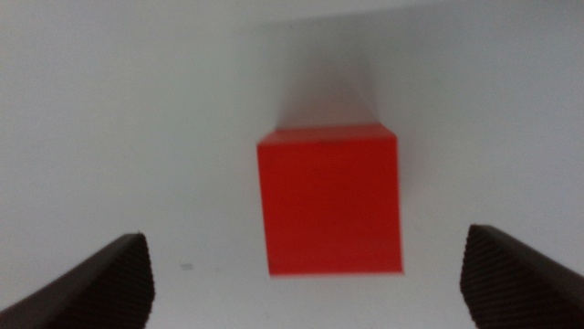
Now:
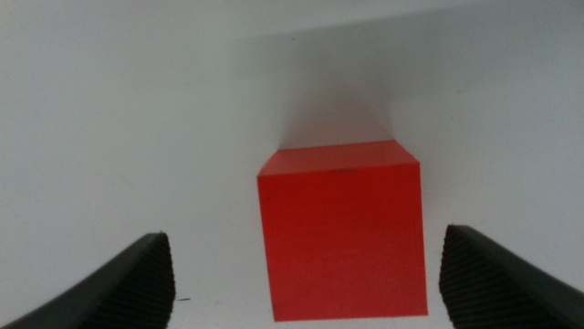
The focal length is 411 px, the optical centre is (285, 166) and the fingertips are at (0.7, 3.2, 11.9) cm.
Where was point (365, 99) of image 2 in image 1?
[353, 84]
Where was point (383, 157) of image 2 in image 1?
[367, 132]
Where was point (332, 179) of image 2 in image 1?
[321, 151]
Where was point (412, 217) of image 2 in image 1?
[390, 185]
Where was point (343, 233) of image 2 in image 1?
[331, 199]
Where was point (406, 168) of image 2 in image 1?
[385, 141]
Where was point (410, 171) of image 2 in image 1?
[389, 144]
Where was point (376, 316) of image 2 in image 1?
[358, 273]
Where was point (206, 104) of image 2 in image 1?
[211, 84]
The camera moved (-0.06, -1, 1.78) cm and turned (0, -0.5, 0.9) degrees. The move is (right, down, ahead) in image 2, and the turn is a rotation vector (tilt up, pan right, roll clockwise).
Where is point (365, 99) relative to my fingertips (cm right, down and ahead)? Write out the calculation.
In image 1: (353, 84)
Lens distortion: small
Corrected for the turn = (353, 84) rotated by (0, 0.5, -0.9) degrees = (355, 83)
Disparity in y = 83 - 99 = -16 px
Pixels from centre = 83 - 166 = -83 px
Depth = (focal length * move down - pixels from centre * move ahead) / disparity = (411 * (-1) - (-83) * 1.78) / (-16) = (-411 - (-147.74)) / (-16) = -263.26 / (-16) = 16.5 cm
Right of the camera = (x - centre x) * depth / focal length = (365 - 285) * 16.5 / 411 = 3.2 cm
Down from the camera = (y - centre y) * depth / focal length = (99 - 166) * 16.5 / 411 = -2.7 cm
From the fingertips = (right, down, depth) - fingertips = (3.2, -2.7, 16.5) - (0.7, 3.2, 11.9) = (2.5, -5.9, 4.6) cm
Between the fingers? no
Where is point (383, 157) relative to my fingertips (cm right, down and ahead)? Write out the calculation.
In image 1: (367, 132)
Lens distortion: small
Corrected for the turn = (367, 132) rotated by (0, 0.5, -0.9) degrees = (370, 131)
Disparity in y = 131 - 157 = -26 px
Pixels from centre = 131 - 166 = -35 px
Depth = (focal length * move down - pixels from centre * move ahead) / disparity = (411 * (-1) - (-35) * 1.78) / (-26) = (-411 - (-62.3)) / (-26) = -348.7 / (-26) = 13.4 cm
Right of the camera = (x - centre x) * depth / focal length = (383 - 285) * 13.4 / 411 = 3.2 cm
Down from the camera = (y - centre y) * depth / focal length = (157 - 166) * 13.4 / 411 = -0.3 cm
From the fingertips = (right, down, depth) - fingertips = (3.2, -0.3, 13.4) - (0.7, 3.2, 11.9) = (2.5, -3.5, 1.5) cm
Between the fingers? no
